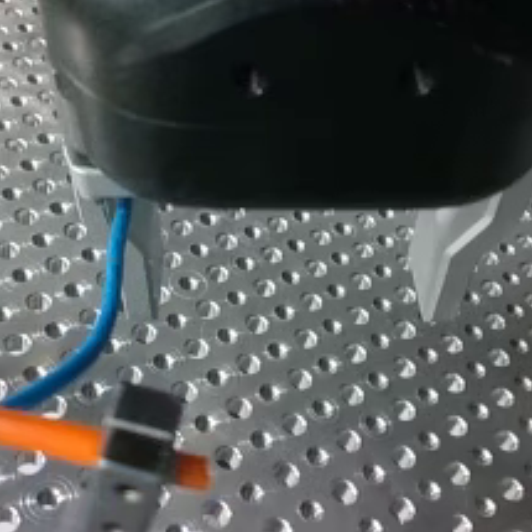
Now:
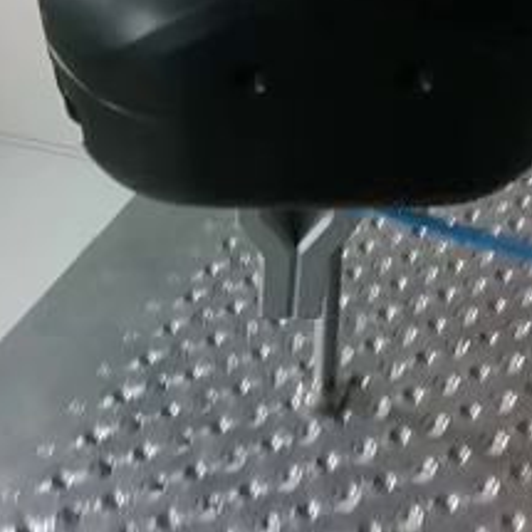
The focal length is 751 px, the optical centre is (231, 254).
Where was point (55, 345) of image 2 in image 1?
out of view
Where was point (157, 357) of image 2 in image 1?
out of view
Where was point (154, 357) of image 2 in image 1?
out of view
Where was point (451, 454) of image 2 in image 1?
out of view
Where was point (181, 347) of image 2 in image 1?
out of view
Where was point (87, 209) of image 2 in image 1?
out of view
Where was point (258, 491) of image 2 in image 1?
out of view
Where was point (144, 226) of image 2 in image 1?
out of view
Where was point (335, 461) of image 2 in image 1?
out of view
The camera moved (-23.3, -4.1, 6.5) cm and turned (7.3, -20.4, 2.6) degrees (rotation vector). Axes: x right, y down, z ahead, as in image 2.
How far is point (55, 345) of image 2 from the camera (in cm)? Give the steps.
Match in image 1: out of view, so can't triangulate
Estimated depth ≈ 30.6 cm
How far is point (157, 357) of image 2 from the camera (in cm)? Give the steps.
Match in image 1: out of view, so can't triangulate
Estimated depth ≈ 30.0 cm
